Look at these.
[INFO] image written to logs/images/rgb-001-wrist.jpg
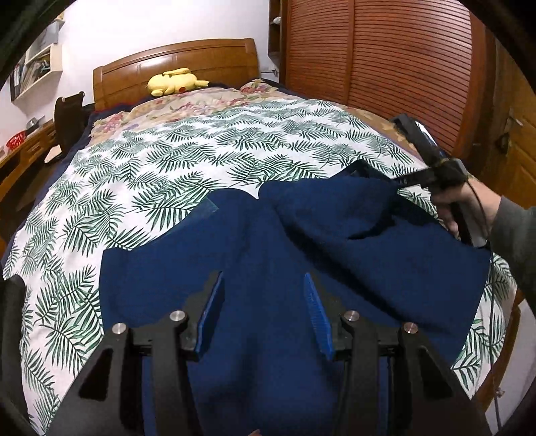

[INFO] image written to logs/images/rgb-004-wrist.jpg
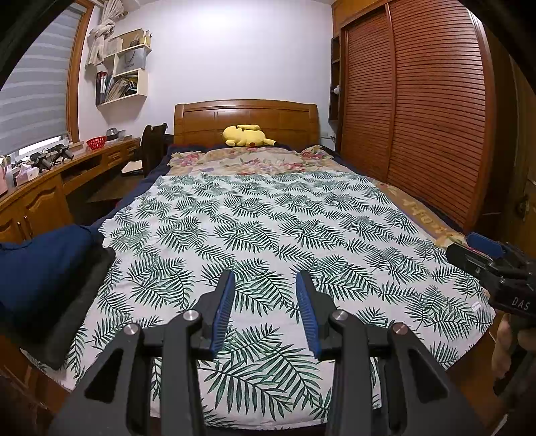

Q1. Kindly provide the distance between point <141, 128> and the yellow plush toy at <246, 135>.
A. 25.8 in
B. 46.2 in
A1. B

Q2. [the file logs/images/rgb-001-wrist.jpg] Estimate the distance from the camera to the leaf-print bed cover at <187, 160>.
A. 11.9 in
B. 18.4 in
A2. B

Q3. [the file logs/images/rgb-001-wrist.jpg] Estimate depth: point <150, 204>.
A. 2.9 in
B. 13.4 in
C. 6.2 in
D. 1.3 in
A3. B

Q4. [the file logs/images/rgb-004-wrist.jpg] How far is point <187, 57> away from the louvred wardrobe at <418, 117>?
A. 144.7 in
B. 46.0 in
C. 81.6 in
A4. C

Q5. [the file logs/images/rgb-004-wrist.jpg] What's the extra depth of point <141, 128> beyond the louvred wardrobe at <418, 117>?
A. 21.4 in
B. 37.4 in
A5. B

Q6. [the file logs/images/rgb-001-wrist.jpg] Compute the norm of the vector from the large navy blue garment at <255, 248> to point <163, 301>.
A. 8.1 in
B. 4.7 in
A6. B

